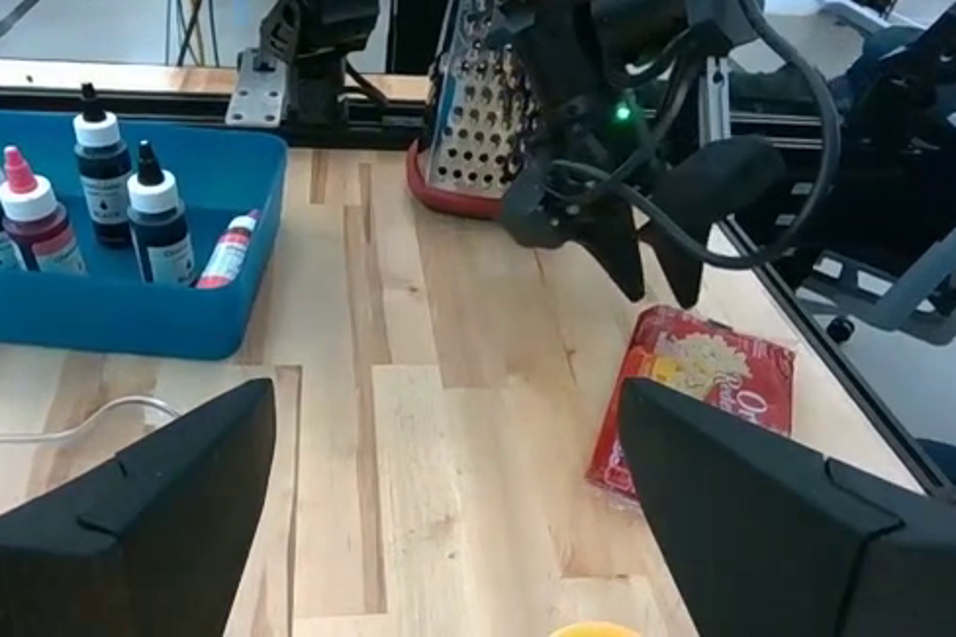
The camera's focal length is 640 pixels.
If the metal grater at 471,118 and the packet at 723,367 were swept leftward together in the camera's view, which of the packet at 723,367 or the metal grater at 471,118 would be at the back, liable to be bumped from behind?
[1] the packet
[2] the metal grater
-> [1] the packet
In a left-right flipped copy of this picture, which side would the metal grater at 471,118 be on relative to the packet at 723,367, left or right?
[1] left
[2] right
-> [2] right
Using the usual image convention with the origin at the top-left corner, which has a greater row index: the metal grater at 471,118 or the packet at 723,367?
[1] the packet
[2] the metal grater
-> [1] the packet
